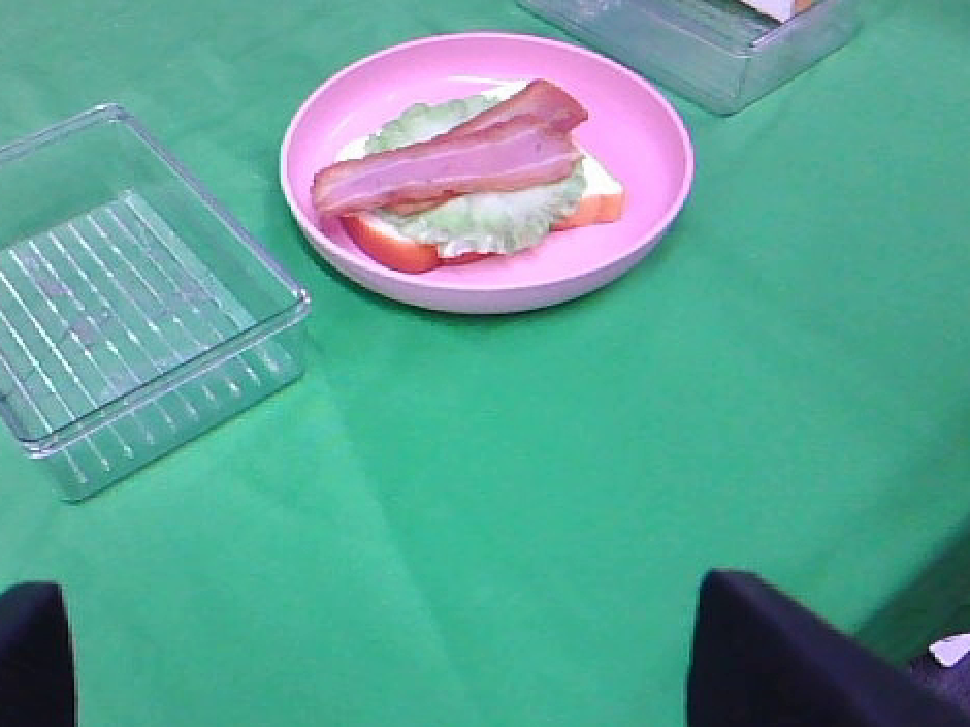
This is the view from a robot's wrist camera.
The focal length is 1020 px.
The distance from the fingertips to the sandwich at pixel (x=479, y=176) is 410mm.
